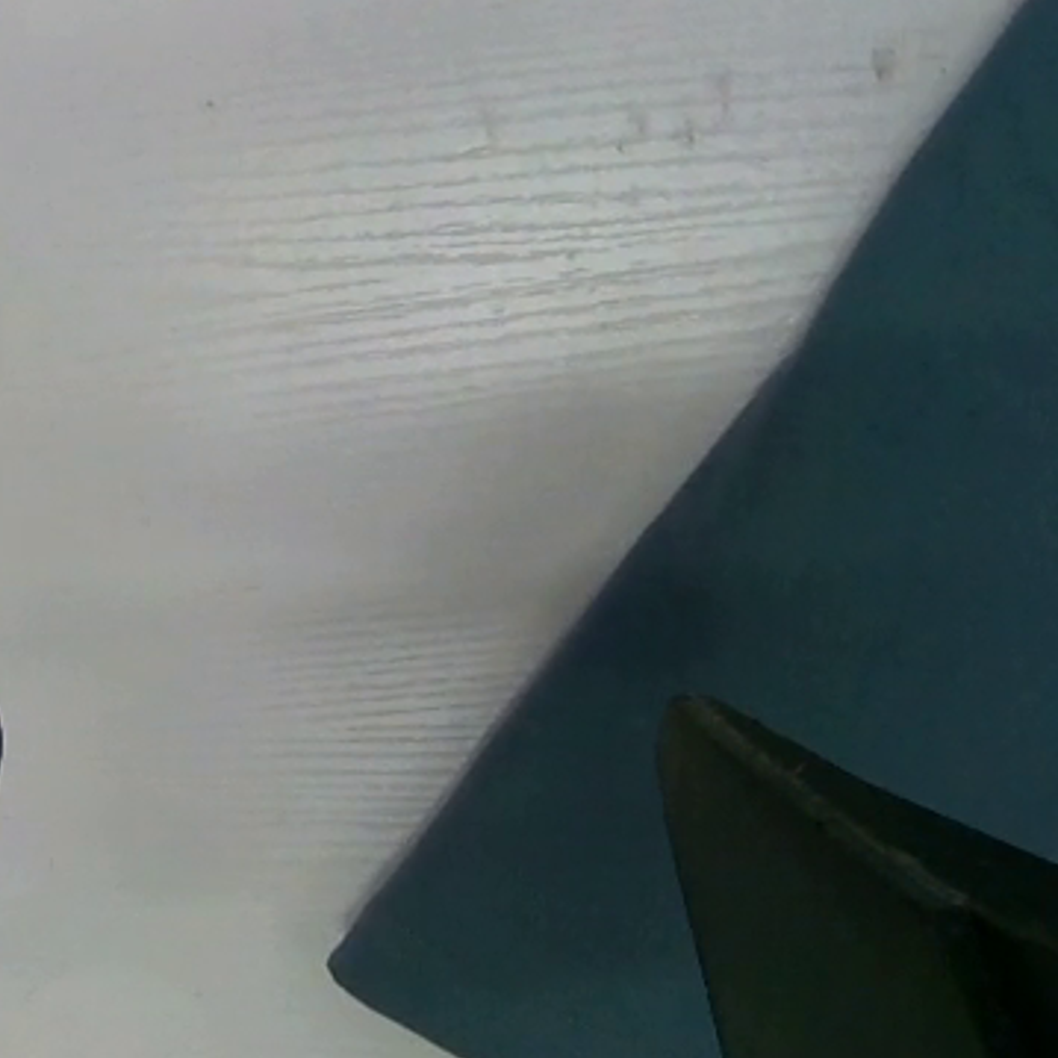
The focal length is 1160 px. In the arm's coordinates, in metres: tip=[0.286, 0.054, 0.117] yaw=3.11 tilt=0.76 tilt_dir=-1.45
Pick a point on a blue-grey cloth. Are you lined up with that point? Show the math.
Blue-grey cloth: pixel (1000, 549)
Going straight down, the gripper lands at: (415, 597)
Error right in the picture ≈ 0.118 m
Error up in the picture ≈ 0.014 m
Picture right, in the arm's axes = (cos(yaw), sin(yaw)) = (cos(3.11), sin(3.11)) = (-1.000, 0.032)
Picture up, in the arm's axes = (-sin(yaw), cos(yaw)) = (-0.032, -1.000)
Move = error right * picture right + error up * picture up = 0.118 * (-1.000, 0.032) + 0.014 * (-0.032, -1.000) = (-0.118, -0.010) m
New position = tip + move = (0.286, 0.054) + (-0.118, -0.010) = (0.168, 0.044) m
Distance to move = sqrt((-0.118)^2 + (-0.010)^2) = 0.118 m
Lined up (within 0.02 m)? 0.118 >= 0.02, so no
